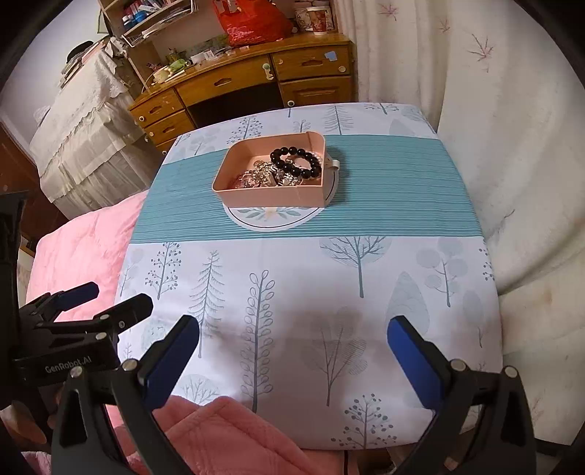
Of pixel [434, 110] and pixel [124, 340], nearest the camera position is pixel [124, 340].
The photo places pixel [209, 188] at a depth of 15.6 inches.
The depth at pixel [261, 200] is 13.0 inches.
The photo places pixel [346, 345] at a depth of 9.5 inches.
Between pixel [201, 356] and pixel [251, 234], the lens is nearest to pixel [201, 356].
